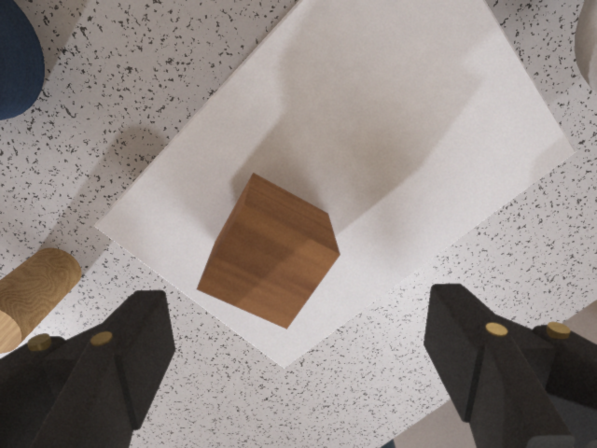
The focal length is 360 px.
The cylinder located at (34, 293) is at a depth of 0.15 m.
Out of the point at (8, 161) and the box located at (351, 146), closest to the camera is the box located at (351, 146).
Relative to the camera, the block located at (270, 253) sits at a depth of 0.10 m.
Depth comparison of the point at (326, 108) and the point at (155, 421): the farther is the point at (155, 421).
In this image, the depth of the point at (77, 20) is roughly 0.14 m.
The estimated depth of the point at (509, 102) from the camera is 0.11 m.
